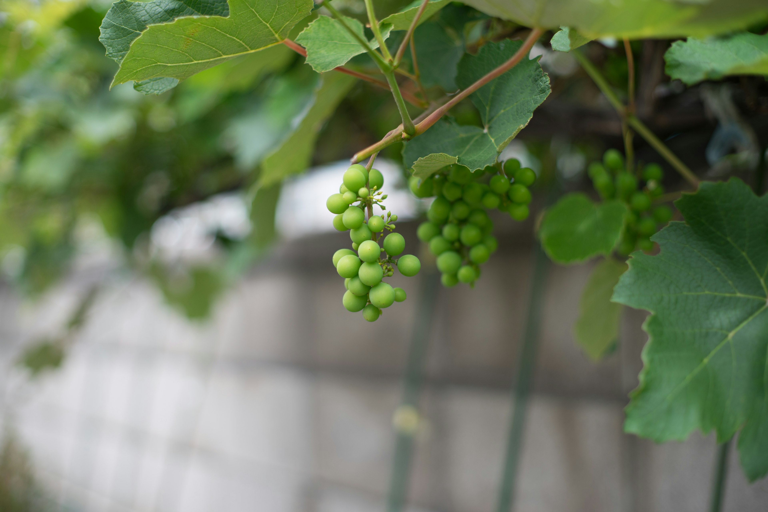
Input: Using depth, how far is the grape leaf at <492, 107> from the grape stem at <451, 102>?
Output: Measured in 3D, the distance from the grape leaf at <492, 107> to the grape stem at <451, 102> is 3.9 centimeters.
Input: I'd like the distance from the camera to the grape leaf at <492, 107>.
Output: Relative to the camera, the grape leaf at <492, 107> sits at a depth of 43.2 centimeters.
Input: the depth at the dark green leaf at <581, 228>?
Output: From the lens, the dark green leaf at <581, 228> is about 54.5 centimeters away.
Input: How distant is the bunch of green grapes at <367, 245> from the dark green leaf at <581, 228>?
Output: The Euclidean distance from the dark green leaf at <581, 228> to the bunch of green grapes at <367, 245> measures 24.5 centimeters.
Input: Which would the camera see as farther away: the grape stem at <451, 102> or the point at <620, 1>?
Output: Of the grape stem at <451, 102> and the point at <620, 1>, the more distant from the viewpoint is the grape stem at <451, 102>.
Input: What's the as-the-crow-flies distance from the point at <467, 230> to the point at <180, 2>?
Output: The actual distance between the point at <467, 230> and the point at <180, 2> is close to 25.7 centimeters.
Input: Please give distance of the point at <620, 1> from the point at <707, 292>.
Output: Straight-line distance, the point at <620, 1> to the point at <707, 292>: 20.8 centimeters.
